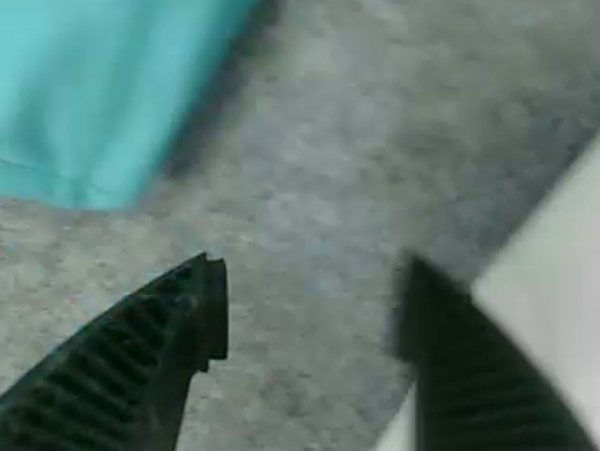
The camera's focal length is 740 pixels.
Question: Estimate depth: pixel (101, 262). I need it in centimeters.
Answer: 17.3 centimeters

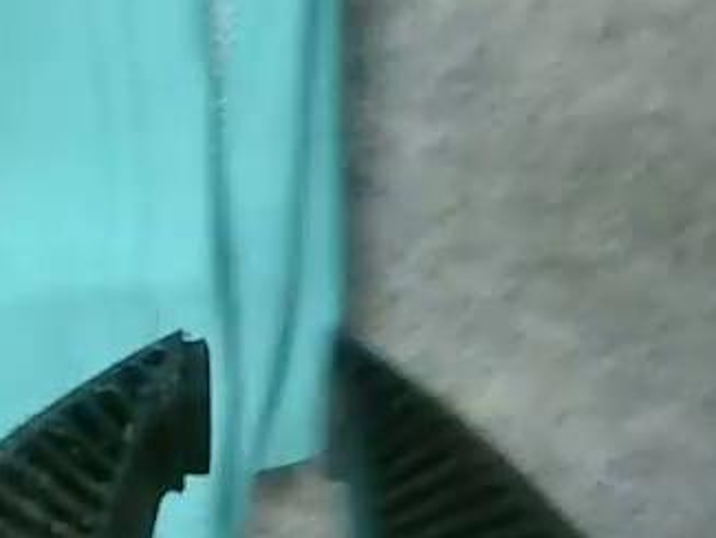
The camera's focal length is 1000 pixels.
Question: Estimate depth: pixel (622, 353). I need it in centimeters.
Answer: 18.2 centimeters

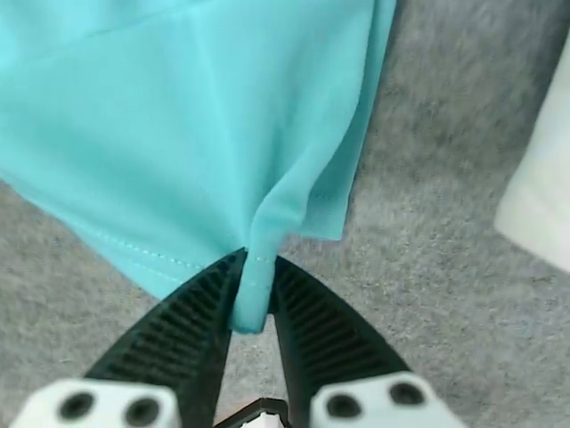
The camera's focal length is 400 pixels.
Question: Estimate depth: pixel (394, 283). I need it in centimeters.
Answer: 17.1 centimeters

